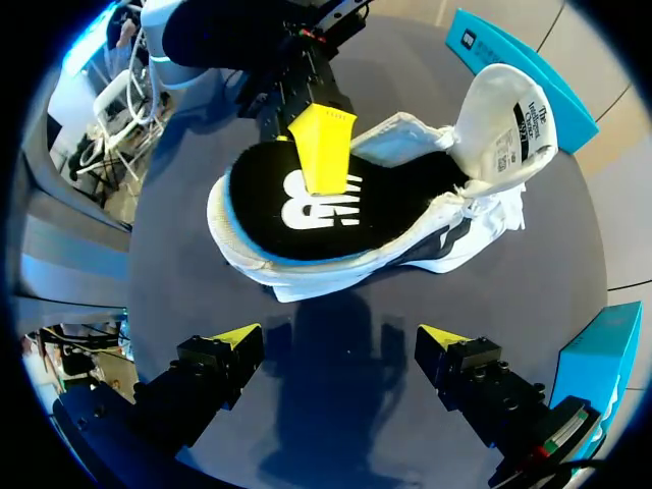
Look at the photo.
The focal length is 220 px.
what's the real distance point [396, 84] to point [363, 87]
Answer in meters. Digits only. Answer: 0.060
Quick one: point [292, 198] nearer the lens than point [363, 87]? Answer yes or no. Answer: Yes
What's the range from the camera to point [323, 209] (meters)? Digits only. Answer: 0.091
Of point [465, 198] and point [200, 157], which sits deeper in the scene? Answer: point [200, 157]
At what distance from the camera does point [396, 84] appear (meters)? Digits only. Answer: 0.260
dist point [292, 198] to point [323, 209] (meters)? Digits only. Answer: 0.014
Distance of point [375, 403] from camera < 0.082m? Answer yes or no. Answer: No
